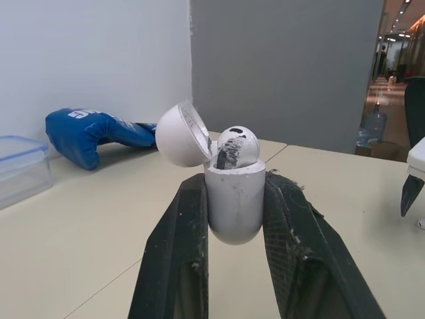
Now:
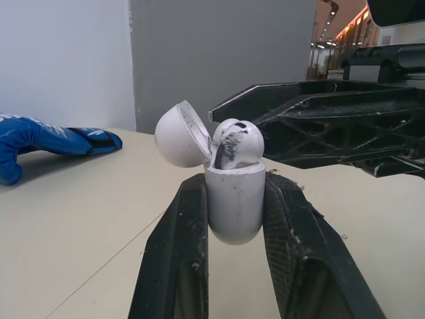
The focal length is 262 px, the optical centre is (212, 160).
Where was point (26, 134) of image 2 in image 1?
[105, 127]
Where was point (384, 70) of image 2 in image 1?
moved
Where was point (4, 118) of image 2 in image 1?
[88, 113]
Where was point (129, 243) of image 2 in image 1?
hidden
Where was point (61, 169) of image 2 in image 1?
[129, 159]
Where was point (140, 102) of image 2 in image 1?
[198, 100]
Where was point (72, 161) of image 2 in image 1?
[138, 153]
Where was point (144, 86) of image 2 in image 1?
[202, 85]
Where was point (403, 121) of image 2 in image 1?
moved
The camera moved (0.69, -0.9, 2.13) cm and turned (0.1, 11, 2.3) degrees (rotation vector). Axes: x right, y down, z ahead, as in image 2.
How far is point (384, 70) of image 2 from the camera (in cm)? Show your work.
Same point in image 1: it moved, so can't triangulate
Depth by eye ≈ 10.3 cm
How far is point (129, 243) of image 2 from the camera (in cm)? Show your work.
Same point in image 1: hidden, so can't triangulate
Depth by eye ≈ 29.2 cm
